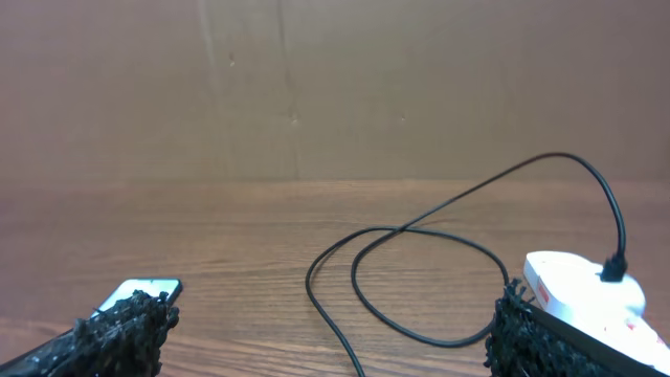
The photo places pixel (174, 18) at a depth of 58.1 cm.
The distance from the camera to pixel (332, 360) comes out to 29.5 cm.
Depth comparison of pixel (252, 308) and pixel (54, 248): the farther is pixel (54, 248).
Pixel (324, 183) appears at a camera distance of 63.6 cm.
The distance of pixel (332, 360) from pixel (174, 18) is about 59.3 cm.
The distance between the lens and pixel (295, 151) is 64.3 cm.
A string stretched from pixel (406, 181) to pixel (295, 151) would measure 21.3 cm.
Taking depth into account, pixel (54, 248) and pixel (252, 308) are 35.8 cm apart.
